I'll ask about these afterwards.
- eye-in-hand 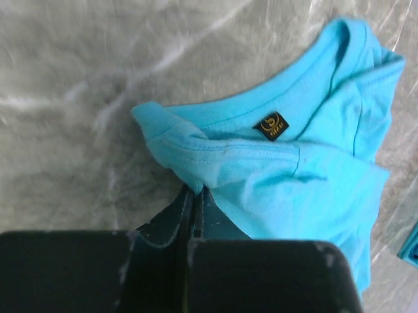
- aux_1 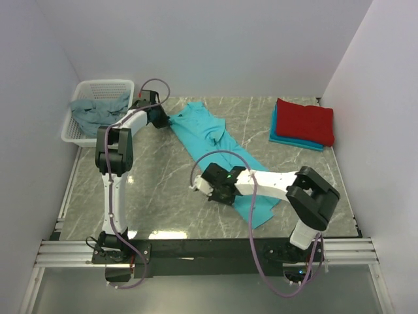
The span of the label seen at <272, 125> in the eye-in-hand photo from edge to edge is 0.017 metres.
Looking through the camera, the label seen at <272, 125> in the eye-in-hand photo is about 0.165 metres away.
